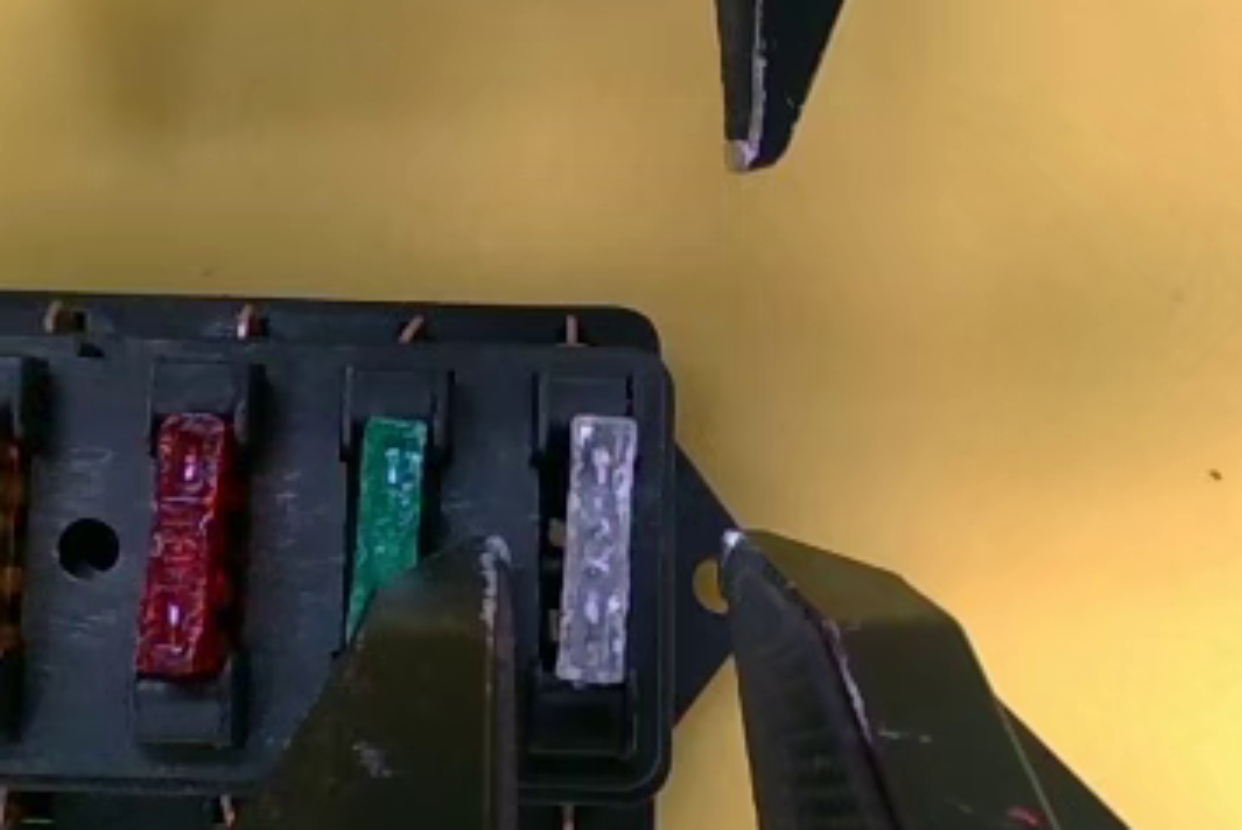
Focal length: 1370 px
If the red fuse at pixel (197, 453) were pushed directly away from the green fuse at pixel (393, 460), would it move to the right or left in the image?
left
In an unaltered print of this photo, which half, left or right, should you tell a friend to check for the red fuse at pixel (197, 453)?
left
